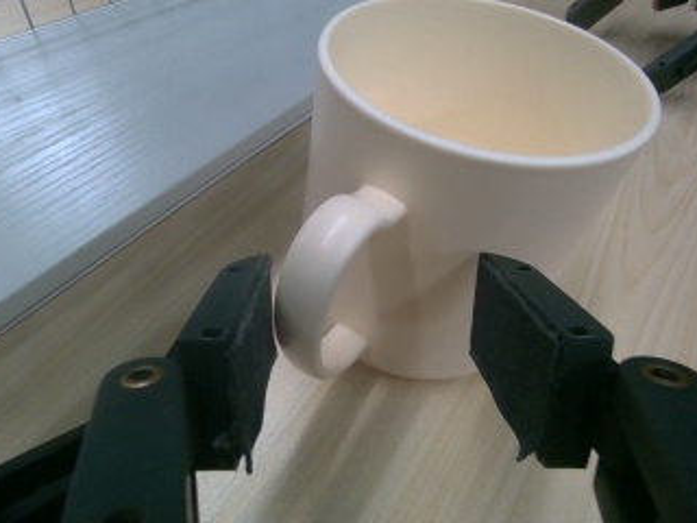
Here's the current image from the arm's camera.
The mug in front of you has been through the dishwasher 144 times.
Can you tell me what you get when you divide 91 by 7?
Dividing 91 by 7 gives 13.
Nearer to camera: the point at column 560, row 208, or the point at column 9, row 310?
The point at column 560, row 208
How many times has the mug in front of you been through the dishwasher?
144 times
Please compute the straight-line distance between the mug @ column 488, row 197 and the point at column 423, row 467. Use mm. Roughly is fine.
About 87 millimetres
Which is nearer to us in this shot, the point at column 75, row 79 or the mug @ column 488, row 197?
The mug @ column 488, row 197
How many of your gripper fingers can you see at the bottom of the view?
Two
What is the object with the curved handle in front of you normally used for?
Holding drinks
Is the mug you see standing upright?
Yes, it is upright
